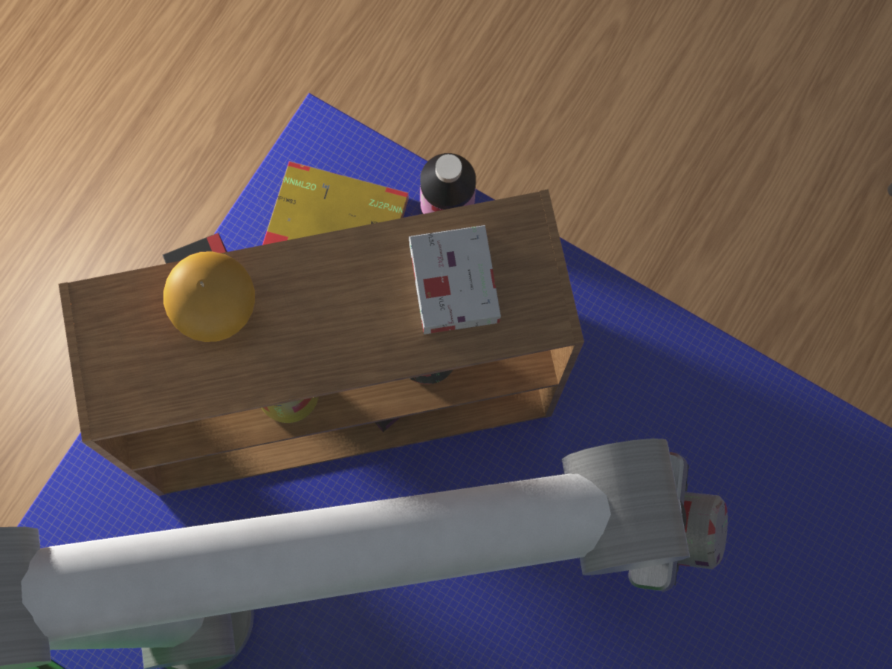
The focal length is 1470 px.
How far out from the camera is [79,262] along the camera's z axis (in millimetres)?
2596

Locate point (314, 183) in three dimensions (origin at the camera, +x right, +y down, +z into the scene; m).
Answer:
(-0.164, -0.188, 1.825)

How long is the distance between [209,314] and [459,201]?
48.7cm

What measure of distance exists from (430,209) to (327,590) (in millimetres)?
633

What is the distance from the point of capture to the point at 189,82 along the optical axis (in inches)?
105.44

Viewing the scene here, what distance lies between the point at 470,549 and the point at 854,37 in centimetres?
175.5

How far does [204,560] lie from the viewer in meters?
1.229

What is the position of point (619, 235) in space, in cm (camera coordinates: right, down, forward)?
(30.9, -17.7, 261.7)

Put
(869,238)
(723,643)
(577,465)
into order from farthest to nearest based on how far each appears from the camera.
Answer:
1. (869,238)
2. (723,643)
3. (577,465)

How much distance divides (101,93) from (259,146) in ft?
1.009

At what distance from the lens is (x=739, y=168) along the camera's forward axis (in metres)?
2.649

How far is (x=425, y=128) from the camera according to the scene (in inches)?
104.77

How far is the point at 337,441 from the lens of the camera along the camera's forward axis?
1.763 m

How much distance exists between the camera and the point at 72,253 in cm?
260.0

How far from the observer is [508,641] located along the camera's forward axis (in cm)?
171.9

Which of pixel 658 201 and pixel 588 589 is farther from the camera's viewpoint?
pixel 658 201

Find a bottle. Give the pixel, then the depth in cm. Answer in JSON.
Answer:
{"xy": [447, 183], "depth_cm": 171.6}

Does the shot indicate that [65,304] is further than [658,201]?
No
